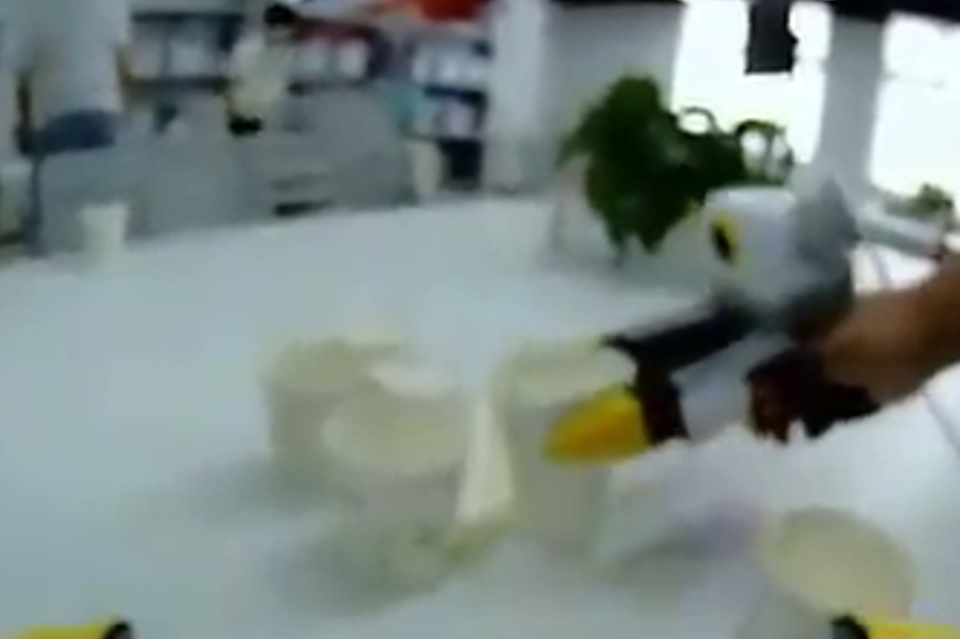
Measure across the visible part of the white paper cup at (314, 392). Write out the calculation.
Real size ≈ 9.4 cm
Edge pixels: (274, 458), (352, 333)
Size in the image = √((352 − 274)² + (458 − 333)²) = 147 px
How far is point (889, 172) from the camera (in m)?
4.10
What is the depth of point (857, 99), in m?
4.16
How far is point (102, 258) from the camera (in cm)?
79.2
